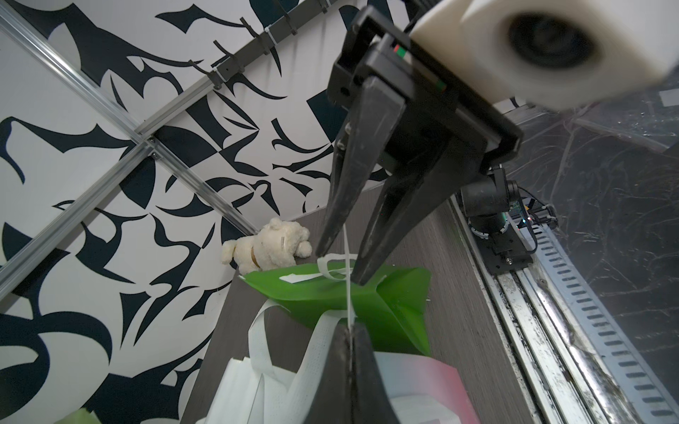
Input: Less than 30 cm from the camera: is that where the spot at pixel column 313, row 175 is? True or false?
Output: False.
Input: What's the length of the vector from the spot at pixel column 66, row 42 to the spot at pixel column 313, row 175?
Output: Around 65.6 cm, point to point.
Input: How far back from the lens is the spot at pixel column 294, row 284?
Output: Depth: 33.7 cm.
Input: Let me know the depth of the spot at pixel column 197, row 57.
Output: Estimated at 57.3 cm.
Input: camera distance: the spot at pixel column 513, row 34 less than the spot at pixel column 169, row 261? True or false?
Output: True.
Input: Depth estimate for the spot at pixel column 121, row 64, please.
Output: Approximately 58.5 cm.
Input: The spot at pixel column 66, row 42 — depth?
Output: 55.6 cm.
